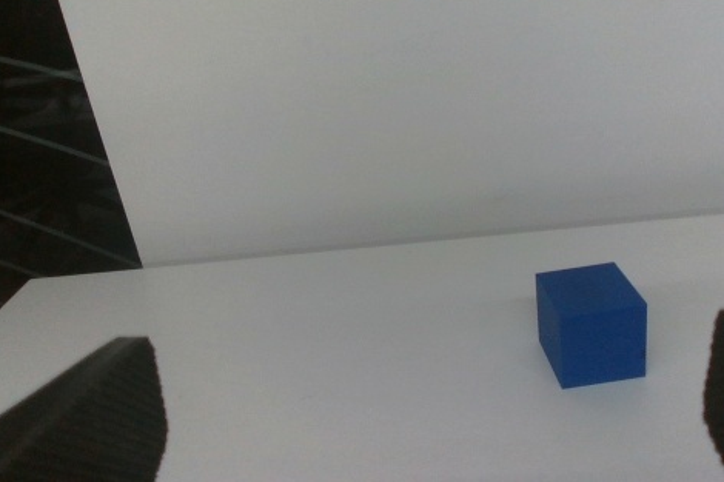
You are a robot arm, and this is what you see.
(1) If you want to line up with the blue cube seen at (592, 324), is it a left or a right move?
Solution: right
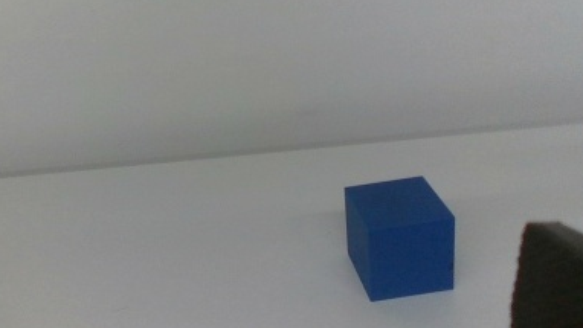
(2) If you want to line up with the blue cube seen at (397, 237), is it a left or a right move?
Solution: right
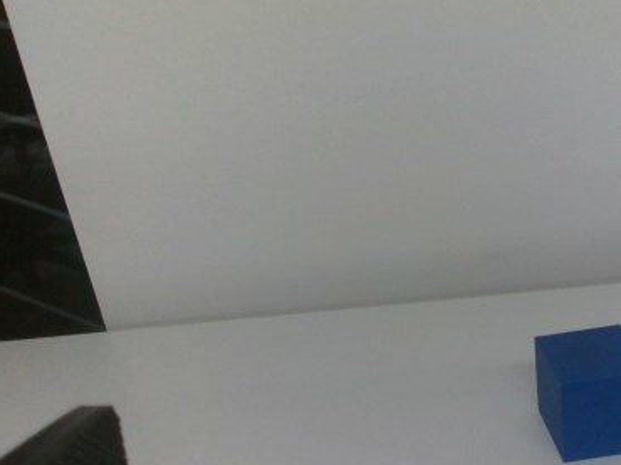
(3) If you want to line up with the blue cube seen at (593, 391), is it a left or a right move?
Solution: right
